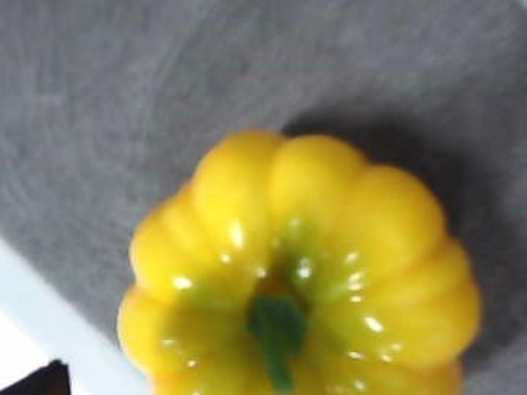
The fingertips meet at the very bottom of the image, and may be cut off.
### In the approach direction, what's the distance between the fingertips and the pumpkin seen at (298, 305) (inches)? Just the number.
0.9

